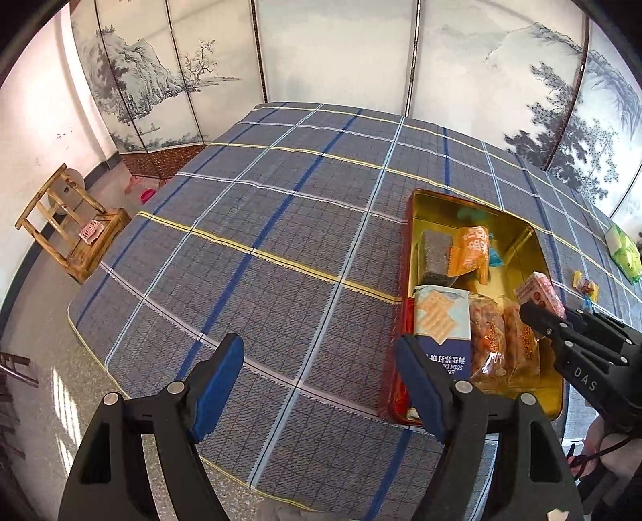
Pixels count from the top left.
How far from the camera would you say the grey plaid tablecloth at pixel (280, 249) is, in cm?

27.2 cm

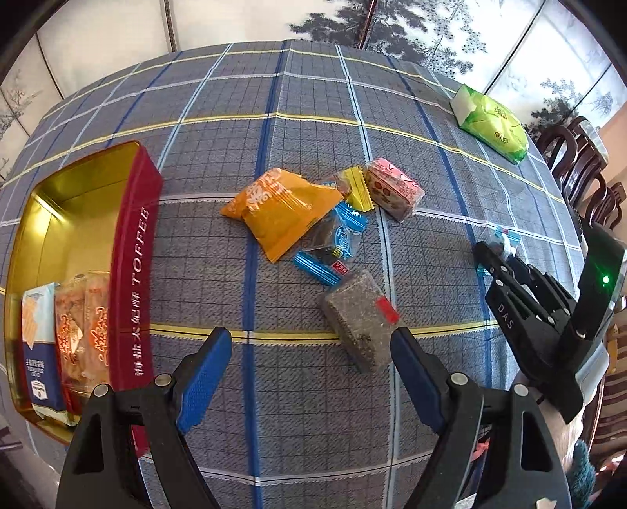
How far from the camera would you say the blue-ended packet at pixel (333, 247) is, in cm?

15.9 cm

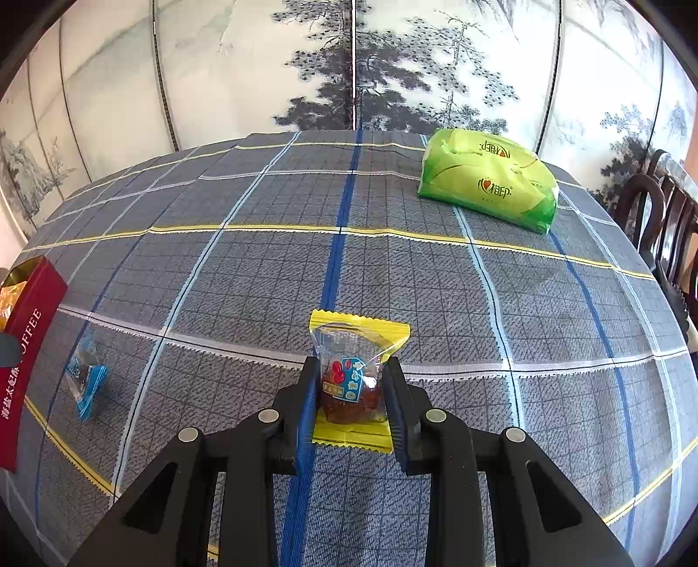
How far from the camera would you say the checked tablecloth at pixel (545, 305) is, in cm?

15.3 cm

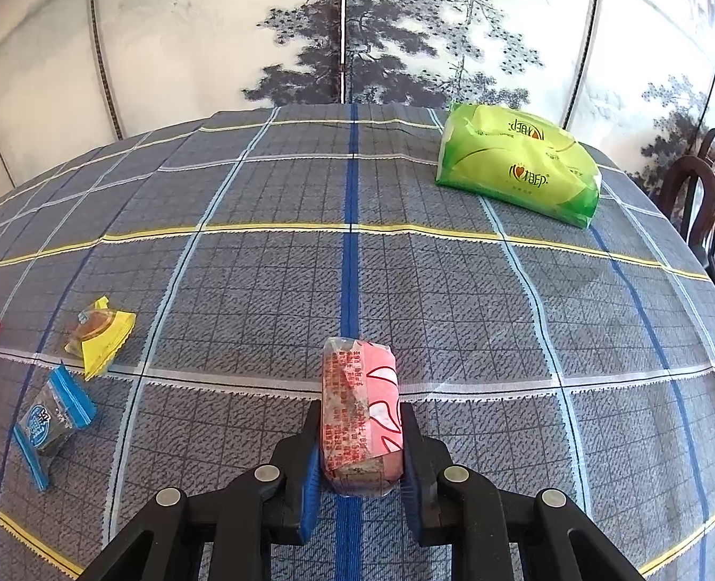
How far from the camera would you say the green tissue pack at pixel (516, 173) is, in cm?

21.1 cm

